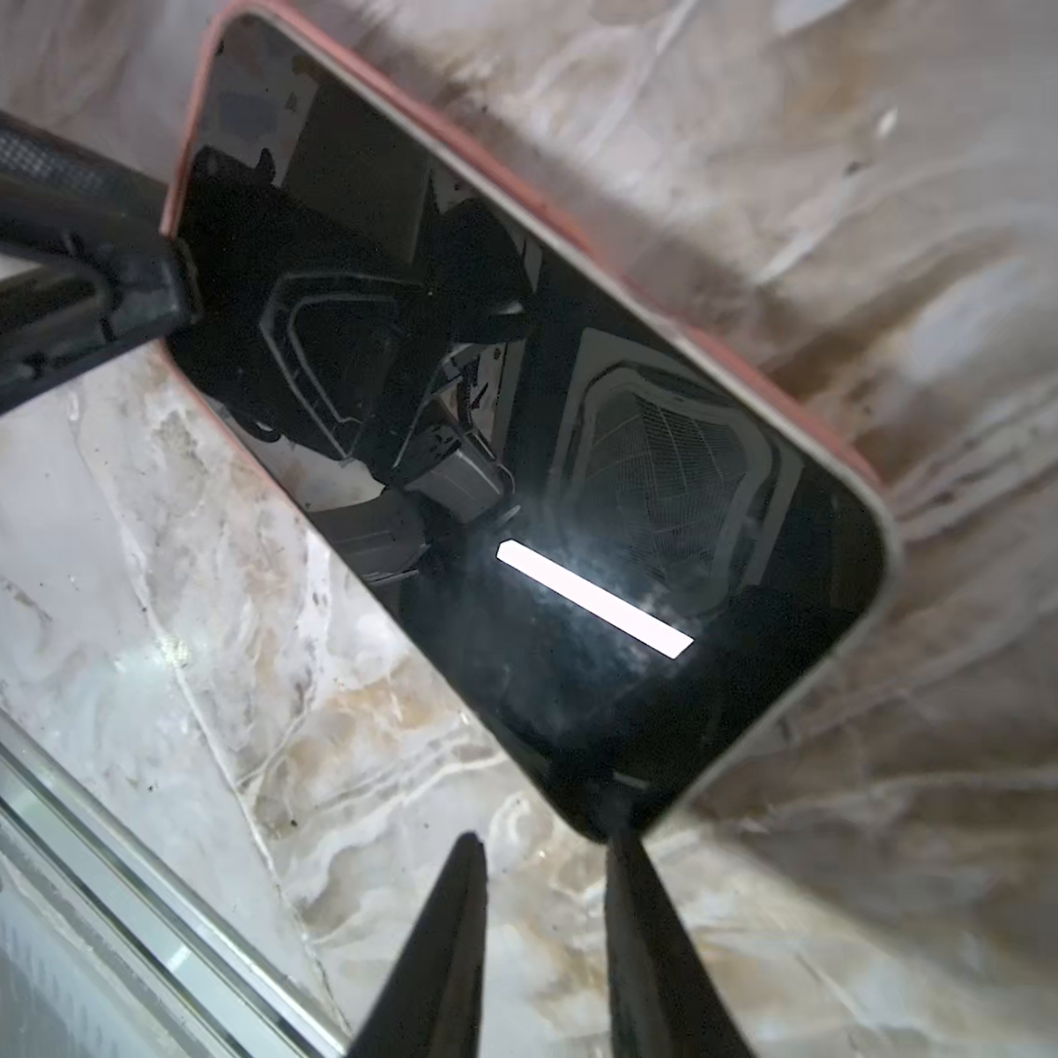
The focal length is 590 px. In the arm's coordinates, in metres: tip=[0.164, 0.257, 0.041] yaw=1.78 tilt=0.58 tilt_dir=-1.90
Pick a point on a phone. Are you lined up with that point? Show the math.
Phone: at (626, 548)
Spot straight below the gripper: (580, 811)
Gap right in the image ≈ 0.008 m
Gap up in the image ≈ 0.045 m
Image right, in the arm's axes = (cos(yaw), sin(yaw)) = (cos(1.78), sin(1.78)) = (-0.208, 0.978)
Image up, in the arm's axes = (-sin(yaw), cos(yaw)) = (-0.978, -0.208)
Move = gap right * image right + gap up * image up = 0.008 * (-0.208, 0.978) + 0.045 * (-0.978, -0.208) = (-0.046, -0.002) m
Goal = tip + move = (0.164, 0.257) + (-0.046, -0.002) = (0.118, 0.255) m
Length of the move = sqrt((-0.046)^2 + (-0.002)^2) = 0.046 m
Lined up (within 0.02 m)? 0.046 >= 0.02, so no
